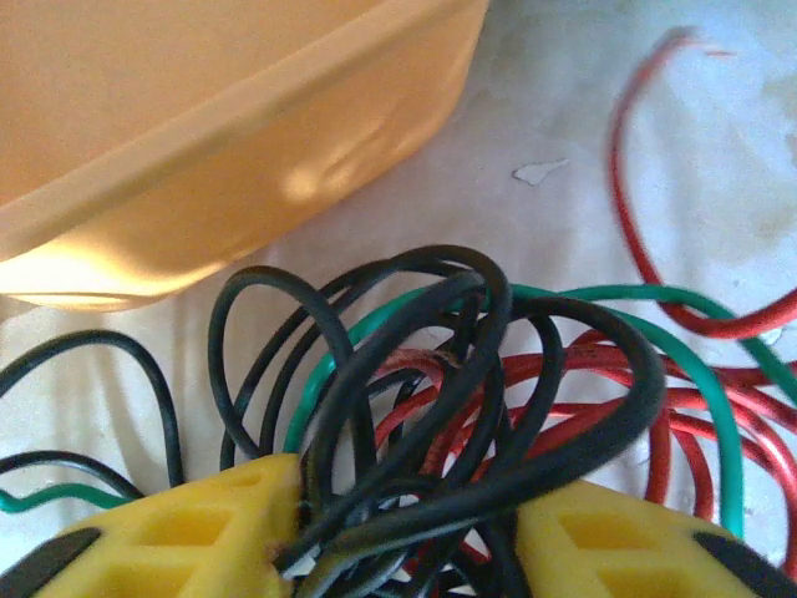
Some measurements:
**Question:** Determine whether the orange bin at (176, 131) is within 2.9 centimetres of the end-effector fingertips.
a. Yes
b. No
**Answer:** b

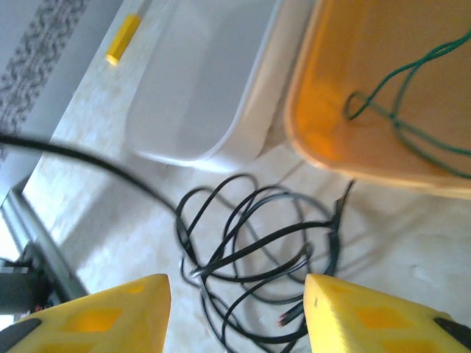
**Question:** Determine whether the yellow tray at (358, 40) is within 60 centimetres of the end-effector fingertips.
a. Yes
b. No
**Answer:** a

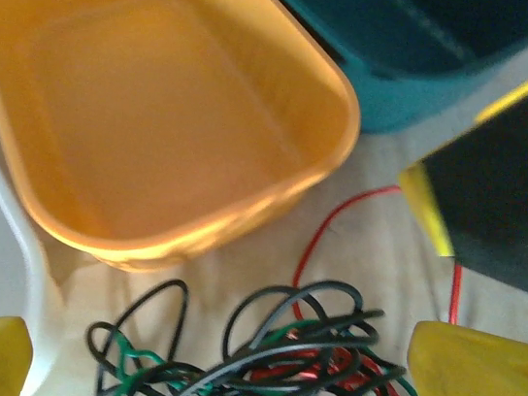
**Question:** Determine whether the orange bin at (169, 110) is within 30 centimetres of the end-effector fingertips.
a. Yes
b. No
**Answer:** a

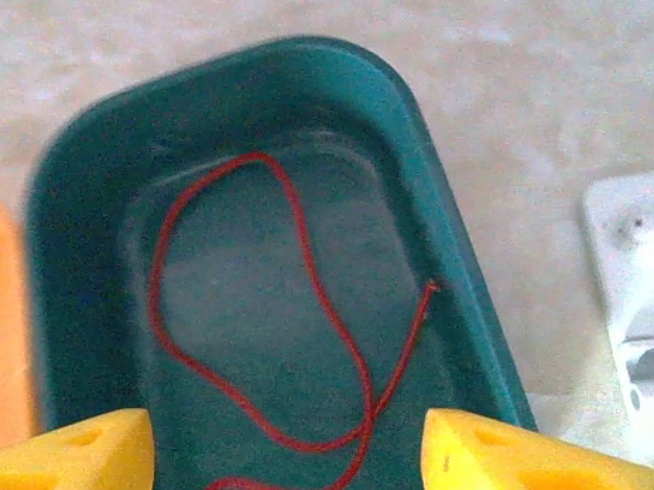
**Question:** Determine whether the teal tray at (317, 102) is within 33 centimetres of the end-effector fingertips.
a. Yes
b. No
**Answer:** a

